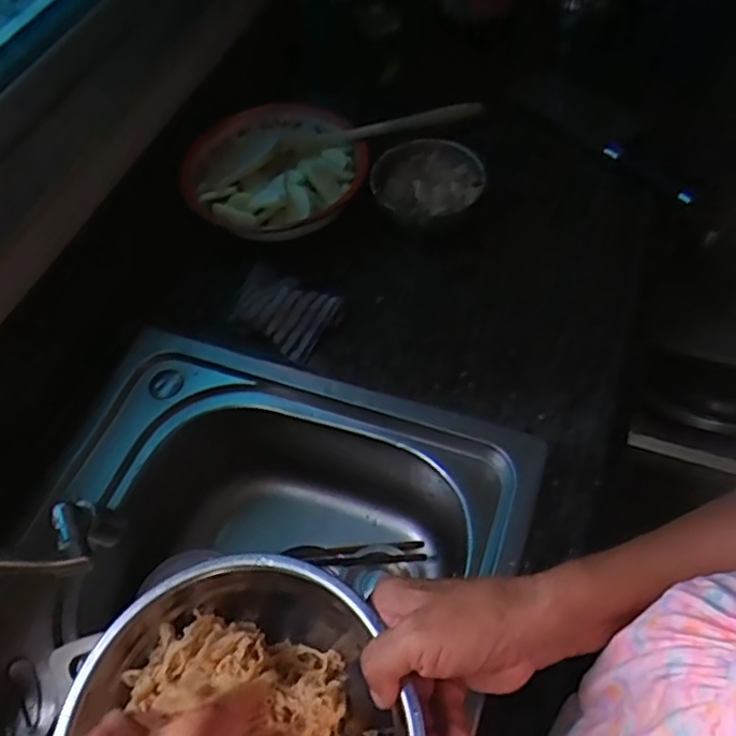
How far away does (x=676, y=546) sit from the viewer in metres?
0.336

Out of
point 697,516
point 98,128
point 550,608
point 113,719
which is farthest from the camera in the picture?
point 98,128

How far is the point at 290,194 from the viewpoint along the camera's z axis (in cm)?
68.2

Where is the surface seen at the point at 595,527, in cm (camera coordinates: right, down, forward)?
(19.0, 13.3, 53.6)

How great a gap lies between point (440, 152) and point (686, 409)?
0.700 meters

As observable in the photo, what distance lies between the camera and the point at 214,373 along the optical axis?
644 mm

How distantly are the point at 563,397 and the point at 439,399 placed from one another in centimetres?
11.4

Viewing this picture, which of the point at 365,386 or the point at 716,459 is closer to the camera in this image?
the point at 365,386

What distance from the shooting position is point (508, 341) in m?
0.636

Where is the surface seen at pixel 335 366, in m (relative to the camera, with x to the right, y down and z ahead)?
(-0.032, -0.002, 0.630)

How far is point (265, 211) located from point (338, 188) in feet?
0.294

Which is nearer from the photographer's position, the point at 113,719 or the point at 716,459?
the point at 113,719

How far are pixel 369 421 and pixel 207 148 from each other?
39.1cm

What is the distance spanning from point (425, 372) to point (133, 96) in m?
0.401

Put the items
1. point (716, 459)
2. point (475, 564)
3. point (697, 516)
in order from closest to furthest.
point (697, 516), point (475, 564), point (716, 459)

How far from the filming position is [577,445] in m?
0.571

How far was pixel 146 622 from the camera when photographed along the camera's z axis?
0.383 metres

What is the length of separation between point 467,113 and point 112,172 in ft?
1.271

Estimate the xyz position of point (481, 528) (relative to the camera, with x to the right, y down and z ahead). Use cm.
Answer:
(9.9, 14.1, 56.3)

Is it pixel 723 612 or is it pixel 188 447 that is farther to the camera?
pixel 188 447

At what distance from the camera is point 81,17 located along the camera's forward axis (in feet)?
1.927

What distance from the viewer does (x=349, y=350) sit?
0.630 m

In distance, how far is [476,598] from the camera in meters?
0.315
